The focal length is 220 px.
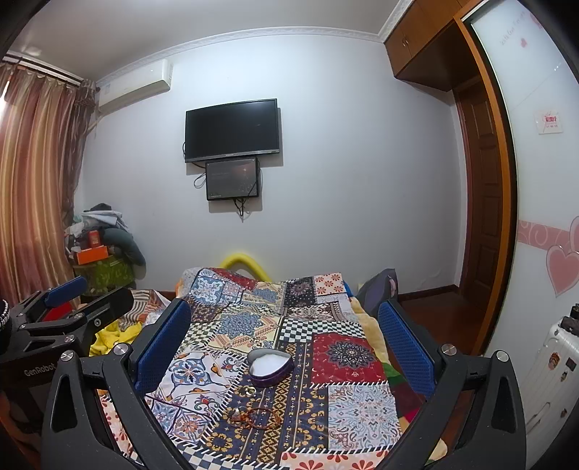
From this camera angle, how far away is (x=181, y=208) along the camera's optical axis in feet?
5.457

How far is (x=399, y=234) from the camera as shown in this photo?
167.9 cm

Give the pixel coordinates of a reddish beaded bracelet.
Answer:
(259,416)

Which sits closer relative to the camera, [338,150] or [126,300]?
[126,300]

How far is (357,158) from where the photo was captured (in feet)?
5.175

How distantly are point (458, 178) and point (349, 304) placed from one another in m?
1.794

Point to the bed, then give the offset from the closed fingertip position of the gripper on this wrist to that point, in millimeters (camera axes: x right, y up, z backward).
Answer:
(347, 398), offset (116, -246, -182)

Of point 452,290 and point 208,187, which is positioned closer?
point 208,187

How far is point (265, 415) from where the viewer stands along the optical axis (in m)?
0.300

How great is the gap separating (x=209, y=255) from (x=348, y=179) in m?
1.242

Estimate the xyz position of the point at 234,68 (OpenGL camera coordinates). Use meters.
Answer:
(-0.399, 1.437, -1.445)

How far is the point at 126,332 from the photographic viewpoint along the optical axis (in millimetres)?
623

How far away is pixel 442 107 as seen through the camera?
145.2cm

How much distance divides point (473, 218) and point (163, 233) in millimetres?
2743

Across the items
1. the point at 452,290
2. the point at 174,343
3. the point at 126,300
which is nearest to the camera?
the point at 174,343

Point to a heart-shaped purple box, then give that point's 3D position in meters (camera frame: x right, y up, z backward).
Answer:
[270, 365], at (-0.025, -0.269, -0.422)

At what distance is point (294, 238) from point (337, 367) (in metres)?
1.317

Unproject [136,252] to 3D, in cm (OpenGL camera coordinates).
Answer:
(-125.9, -11.8, -164.6)

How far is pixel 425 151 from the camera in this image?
154.4 cm

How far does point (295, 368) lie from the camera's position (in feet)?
1.412
